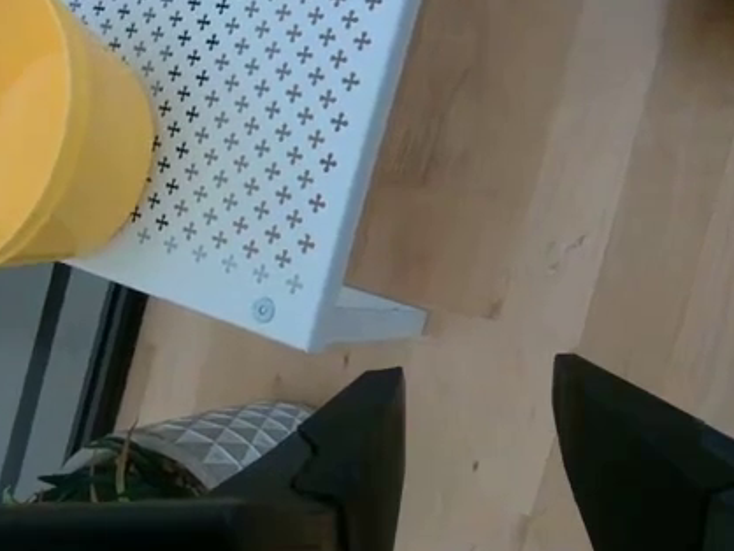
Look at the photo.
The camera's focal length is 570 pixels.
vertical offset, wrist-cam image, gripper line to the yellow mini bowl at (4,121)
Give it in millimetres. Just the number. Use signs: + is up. 34
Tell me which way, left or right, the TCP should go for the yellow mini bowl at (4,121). left
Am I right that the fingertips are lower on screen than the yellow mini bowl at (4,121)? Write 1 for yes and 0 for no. 1
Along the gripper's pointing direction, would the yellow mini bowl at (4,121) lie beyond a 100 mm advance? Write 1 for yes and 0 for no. 1
